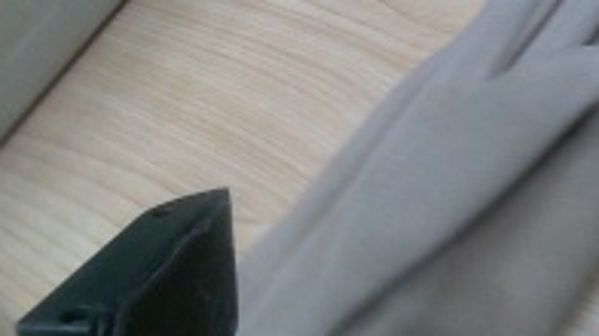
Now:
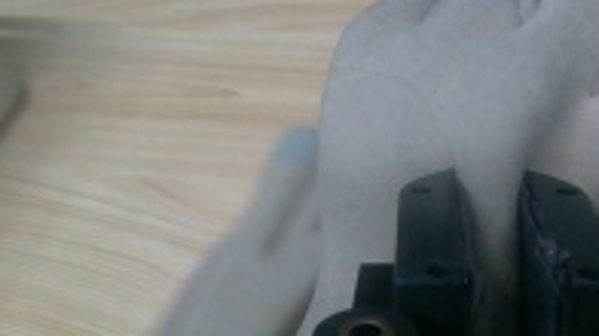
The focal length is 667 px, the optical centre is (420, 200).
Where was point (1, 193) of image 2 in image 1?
out of view
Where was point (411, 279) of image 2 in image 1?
on the gripper
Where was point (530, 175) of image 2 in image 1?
moved
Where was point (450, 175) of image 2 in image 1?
moved
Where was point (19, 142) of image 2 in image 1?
out of view
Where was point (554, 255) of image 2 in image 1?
on the gripper
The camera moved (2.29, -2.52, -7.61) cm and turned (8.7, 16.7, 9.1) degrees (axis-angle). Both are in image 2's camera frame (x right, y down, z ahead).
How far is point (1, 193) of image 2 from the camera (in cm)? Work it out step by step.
Same point in image 1: out of view, so can't triangulate
Depth by eye ≈ 31.5 cm
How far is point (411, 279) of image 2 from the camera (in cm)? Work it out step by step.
Same point in image 1: it moves with the camera, so can't triangulate
Depth by eye ≈ 7.5 cm
